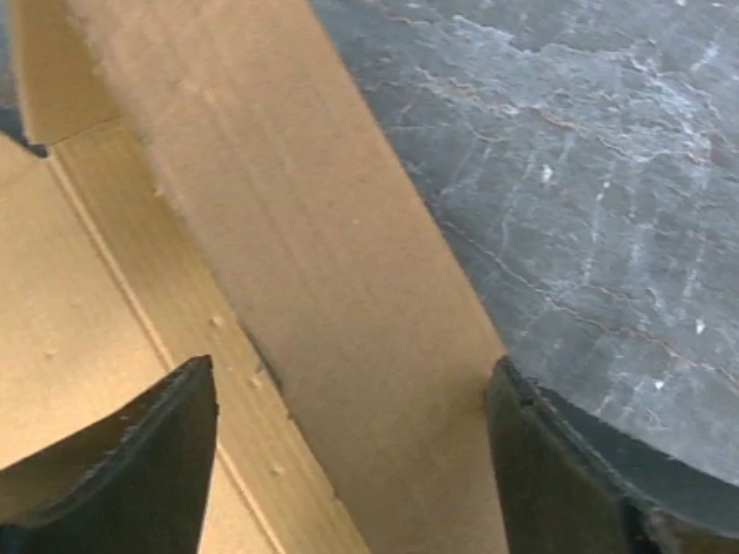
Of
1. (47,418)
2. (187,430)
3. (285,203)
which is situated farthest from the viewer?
(47,418)

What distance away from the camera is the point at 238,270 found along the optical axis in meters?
0.134

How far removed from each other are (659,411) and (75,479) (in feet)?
0.684

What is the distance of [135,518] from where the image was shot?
9.2 cm

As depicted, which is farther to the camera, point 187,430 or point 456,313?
point 456,313

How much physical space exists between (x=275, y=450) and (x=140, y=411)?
12.4cm

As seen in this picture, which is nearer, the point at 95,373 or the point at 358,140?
the point at 358,140

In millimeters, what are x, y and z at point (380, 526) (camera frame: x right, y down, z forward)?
(2, 47, 136)

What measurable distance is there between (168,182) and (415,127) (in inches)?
4.88

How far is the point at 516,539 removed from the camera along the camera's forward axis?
0.394 ft

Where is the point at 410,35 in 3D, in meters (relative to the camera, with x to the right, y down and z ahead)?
(0.013, -0.080, 0.239)

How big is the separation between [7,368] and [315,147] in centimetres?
14.8

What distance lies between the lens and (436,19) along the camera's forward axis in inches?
9.44

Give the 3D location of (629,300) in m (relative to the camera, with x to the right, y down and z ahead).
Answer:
(0.087, 0.008, 0.242)

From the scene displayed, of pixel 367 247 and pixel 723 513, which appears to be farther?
pixel 367 247

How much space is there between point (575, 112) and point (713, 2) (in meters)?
0.061

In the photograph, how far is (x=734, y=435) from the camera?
24.4 centimetres

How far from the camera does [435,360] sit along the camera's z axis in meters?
0.147

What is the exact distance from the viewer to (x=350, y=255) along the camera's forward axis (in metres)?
0.144

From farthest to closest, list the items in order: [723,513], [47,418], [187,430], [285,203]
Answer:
[47,418], [285,203], [187,430], [723,513]

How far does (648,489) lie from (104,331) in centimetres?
19.1

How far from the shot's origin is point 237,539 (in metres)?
0.231

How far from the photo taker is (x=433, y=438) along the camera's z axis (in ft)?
0.471
